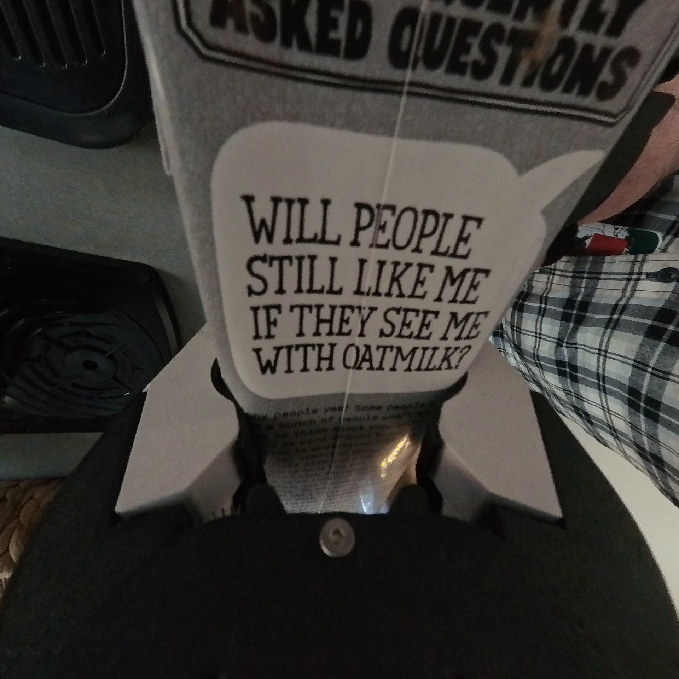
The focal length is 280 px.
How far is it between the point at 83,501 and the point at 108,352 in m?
0.227

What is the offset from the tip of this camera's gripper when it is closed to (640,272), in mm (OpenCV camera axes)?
(250, -40, 85)

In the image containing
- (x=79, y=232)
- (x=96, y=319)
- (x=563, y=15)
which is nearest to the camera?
(x=563, y=15)

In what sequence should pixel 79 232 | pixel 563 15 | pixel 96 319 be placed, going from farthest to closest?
pixel 96 319 > pixel 79 232 > pixel 563 15

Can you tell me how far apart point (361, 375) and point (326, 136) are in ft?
0.172

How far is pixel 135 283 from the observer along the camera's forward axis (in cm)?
21.0

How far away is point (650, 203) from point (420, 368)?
30.8 centimetres

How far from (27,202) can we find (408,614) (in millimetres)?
284

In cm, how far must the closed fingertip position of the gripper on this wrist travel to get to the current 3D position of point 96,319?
19.8

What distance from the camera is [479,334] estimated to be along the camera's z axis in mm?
72

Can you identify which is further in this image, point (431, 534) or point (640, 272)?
point (640, 272)

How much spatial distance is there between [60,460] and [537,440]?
44.5cm

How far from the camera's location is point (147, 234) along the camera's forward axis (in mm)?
208

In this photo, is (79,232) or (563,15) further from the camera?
(79,232)

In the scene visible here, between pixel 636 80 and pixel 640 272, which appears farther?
pixel 640 272

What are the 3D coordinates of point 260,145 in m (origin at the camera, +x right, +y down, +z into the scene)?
(-0.012, -0.030, 0.044)

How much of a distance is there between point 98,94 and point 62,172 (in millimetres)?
62

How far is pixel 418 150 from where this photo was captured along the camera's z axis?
0.153 ft

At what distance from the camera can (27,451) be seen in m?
0.297

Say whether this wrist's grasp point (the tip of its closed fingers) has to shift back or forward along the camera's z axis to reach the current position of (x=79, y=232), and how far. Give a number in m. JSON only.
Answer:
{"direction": "forward", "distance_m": 0.047}

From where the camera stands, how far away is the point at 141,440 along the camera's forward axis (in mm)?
70

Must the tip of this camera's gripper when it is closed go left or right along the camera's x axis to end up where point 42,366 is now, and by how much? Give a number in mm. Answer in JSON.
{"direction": "left", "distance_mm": 241}

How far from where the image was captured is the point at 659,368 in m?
0.231

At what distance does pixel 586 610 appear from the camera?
0.145 ft

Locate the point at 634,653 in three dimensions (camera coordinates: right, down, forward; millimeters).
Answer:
(42, 45, 41)

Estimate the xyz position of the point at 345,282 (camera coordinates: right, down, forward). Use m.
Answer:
(0.001, -0.012, 0.059)

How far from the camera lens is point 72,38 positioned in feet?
0.446
